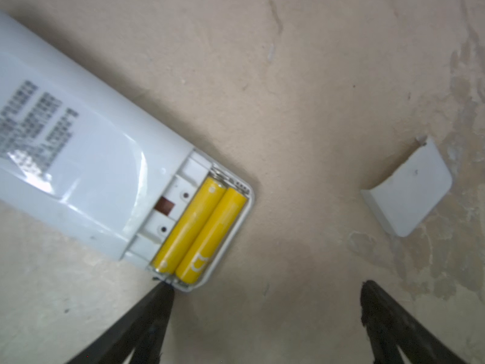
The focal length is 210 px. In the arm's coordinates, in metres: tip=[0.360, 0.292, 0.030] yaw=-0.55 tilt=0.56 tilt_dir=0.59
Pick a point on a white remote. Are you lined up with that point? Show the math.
White remote: at (74, 150)
Where the gripper would land: (258, 282)
Gap right in the picture ~ -0.073 m
Gap up in the picture ~ 0.060 m
Picture right, in the arm's axes = (cos(yaw), sin(yaw)) = (cos(-0.55), sin(-0.55)) = (0.853, -0.523)
Picture up, in the arm's axes = (-sin(yaw), cos(yaw)) = (0.523, 0.853)
Move = gap right * picture right + gap up * picture up = -0.073 * (0.853, -0.523) + 0.060 * (0.523, 0.853) = (-0.031, 0.089) m
Goal = tip + move = (0.360, 0.292) + (-0.031, 0.089) = (0.329, 0.381) m
Length of the move = sqrt((-0.031)**2 + 0.089**2) = 0.094 m
Lined up (within 0.02 m)? 0.094 >= 0.02, so no
